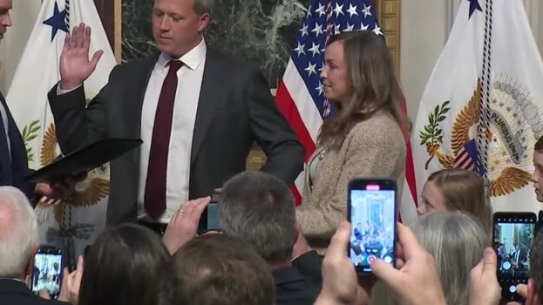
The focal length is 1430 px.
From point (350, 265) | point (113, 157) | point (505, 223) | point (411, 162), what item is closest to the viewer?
point (350, 265)

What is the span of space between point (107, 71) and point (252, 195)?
8.46 ft

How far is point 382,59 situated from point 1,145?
1.20m

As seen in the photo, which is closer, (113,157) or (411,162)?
(113,157)

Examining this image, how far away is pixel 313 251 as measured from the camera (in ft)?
11.4

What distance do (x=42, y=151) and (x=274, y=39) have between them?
1.17m

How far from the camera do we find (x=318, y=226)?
4.32 meters

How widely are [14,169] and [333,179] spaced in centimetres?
99

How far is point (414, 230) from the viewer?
3.06 m

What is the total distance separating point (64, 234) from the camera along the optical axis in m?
5.41

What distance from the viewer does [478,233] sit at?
119 inches

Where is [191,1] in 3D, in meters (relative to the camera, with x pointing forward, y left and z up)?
(4.47, 0.25, 0.47)

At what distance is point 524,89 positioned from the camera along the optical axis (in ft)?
18.2

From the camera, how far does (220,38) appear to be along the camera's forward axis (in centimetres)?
596

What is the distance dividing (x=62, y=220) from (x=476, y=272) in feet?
10.3

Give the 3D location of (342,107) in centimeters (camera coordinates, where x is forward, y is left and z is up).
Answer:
(453, -22, 14)

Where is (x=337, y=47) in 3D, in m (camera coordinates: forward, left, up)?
(4.49, -0.21, 0.33)

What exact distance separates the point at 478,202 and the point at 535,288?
1.84m

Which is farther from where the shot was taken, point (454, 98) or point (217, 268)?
point (454, 98)

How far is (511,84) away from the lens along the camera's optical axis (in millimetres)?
5560

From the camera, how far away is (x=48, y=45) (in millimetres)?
5421

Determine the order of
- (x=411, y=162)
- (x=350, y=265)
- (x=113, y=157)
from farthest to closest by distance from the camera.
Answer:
1. (x=411, y=162)
2. (x=113, y=157)
3. (x=350, y=265)

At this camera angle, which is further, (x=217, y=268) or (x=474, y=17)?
(x=474, y=17)
